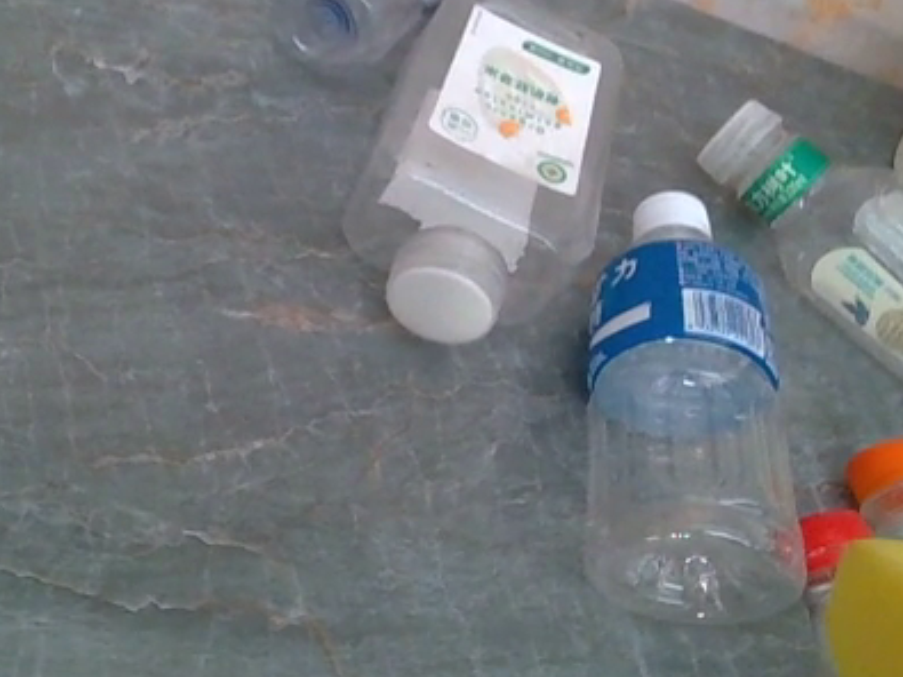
Tell me whether the blue-labelled bottle is left or right of the end effector.

Right.

Given the gripper's current pointing direction, how far ahead of the fingertips is the blue-labelled bottle? No need to be exact. Don't use digits.

One hundred sixty-nine millimetres.

